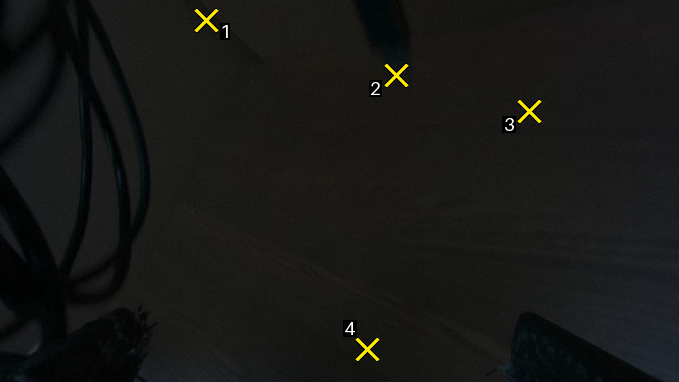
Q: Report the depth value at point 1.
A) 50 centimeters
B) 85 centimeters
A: B) 85 centimeters
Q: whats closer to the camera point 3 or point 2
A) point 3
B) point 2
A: A) point 3
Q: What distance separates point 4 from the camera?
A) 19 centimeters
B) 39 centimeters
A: B) 39 centimeters
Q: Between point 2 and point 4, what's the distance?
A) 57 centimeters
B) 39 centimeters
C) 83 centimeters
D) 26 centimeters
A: B) 39 centimeters
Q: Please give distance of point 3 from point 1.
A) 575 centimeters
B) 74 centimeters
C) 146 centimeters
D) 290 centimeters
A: B) 74 centimeters
